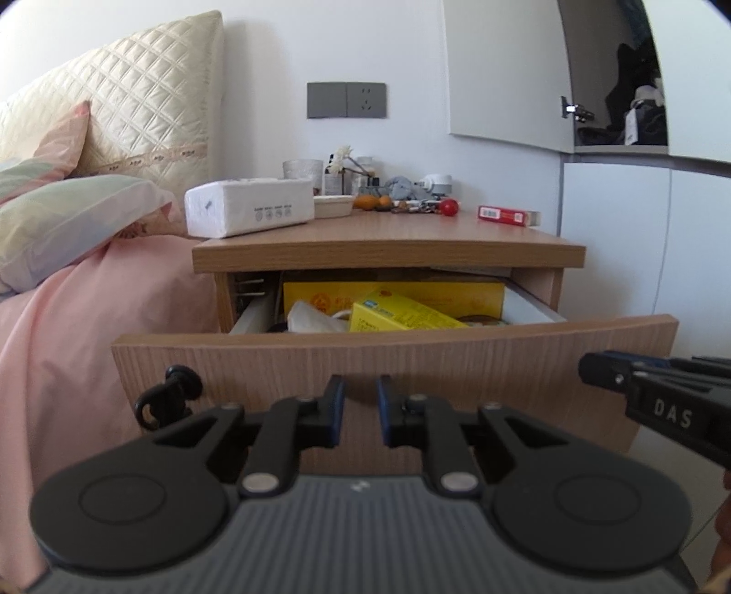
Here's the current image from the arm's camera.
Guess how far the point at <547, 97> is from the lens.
63.1 centimeters
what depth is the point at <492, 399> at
16.6 centimeters
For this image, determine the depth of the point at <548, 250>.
30.2 centimeters
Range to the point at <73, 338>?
20.3 centimeters
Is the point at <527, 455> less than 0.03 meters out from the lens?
no
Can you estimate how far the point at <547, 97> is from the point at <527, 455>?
89.3 centimeters
